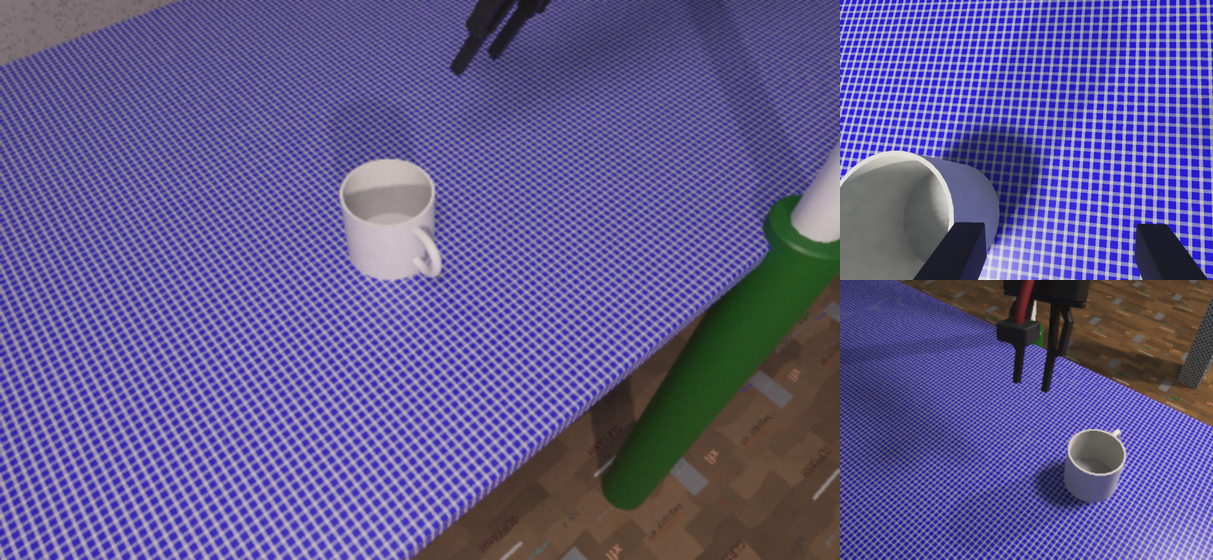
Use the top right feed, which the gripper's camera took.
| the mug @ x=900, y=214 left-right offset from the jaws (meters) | 0.14 left |
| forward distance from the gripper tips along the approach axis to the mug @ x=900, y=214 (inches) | 6 |
